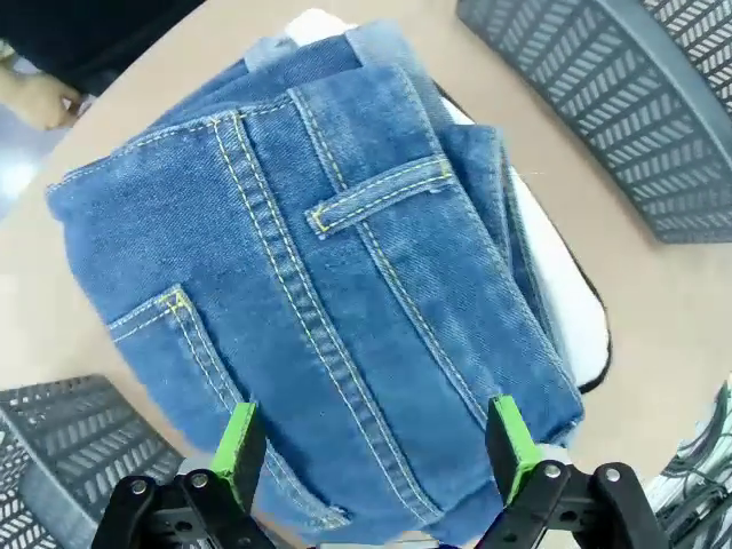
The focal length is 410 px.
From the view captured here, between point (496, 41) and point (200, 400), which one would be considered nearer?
point (200, 400)

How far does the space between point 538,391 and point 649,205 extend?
215mm

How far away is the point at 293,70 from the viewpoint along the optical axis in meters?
0.157

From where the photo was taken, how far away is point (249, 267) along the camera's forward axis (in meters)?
0.154

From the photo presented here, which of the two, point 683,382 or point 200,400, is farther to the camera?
point 683,382

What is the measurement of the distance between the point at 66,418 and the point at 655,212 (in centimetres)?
44.6

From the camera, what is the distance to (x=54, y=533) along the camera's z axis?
26.7 centimetres

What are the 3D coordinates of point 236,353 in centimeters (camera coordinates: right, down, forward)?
(-5.1, 3.0, 15.6)

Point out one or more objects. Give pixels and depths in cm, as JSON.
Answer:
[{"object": "folded dark-blue denim jeans", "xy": [320, 287], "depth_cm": 16.1}]

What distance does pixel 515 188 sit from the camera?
17.5cm

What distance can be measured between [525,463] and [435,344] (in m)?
0.074

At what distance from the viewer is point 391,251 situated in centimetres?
15.8

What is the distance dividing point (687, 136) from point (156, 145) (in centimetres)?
27.9

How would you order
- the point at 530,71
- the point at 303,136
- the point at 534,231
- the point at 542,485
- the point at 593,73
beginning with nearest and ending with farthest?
1. the point at 542,485
2. the point at 303,136
3. the point at 534,231
4. the point at 593,73
5. the point at 530,71

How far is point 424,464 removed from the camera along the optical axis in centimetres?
16.5

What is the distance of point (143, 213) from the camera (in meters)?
0.142

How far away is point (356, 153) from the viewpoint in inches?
5.85

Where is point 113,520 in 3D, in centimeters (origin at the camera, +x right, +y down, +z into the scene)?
(-5.8, 5.6, 7.1)
